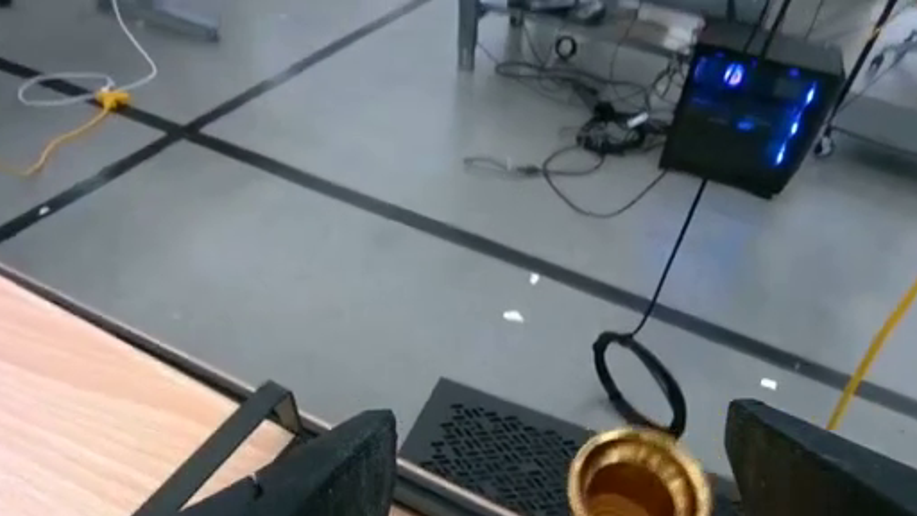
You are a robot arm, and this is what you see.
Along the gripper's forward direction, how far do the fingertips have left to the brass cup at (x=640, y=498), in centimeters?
about 2.6 centimeters
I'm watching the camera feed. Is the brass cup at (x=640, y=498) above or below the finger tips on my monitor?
below
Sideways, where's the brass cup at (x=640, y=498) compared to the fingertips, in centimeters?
right 2.4 centimeters
